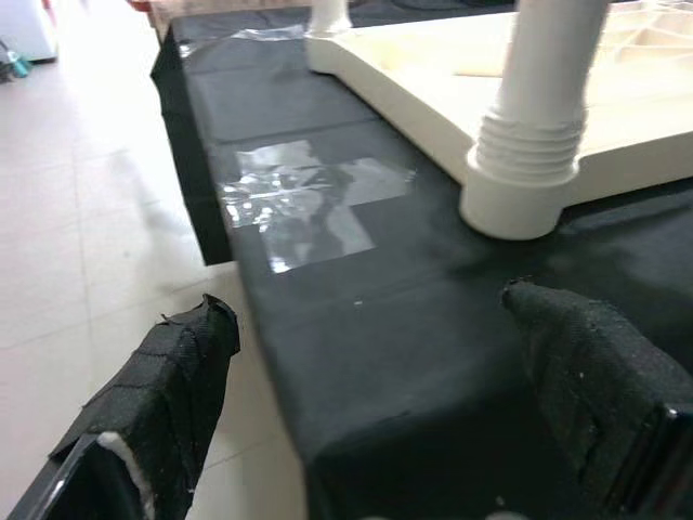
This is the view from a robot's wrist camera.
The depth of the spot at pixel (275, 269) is 223 millimetres.
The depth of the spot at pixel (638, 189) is 267 millimetres.
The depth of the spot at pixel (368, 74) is 371 millimetres.
